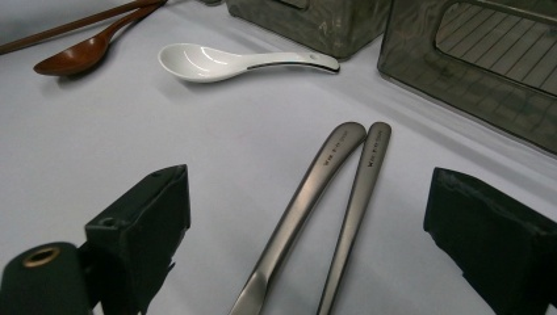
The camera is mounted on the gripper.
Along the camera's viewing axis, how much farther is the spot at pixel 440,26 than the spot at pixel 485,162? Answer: Approximately 83 millimetres
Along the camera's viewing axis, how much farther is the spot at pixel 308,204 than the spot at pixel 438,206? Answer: Approximately 63 millimetres
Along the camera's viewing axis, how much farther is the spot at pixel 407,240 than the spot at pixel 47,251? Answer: Approximately 72 millimetres
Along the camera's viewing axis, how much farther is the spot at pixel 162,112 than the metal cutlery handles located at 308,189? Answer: Approximately 58 millimetres
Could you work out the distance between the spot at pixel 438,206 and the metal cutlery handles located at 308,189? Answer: Approximately 74 millimetres
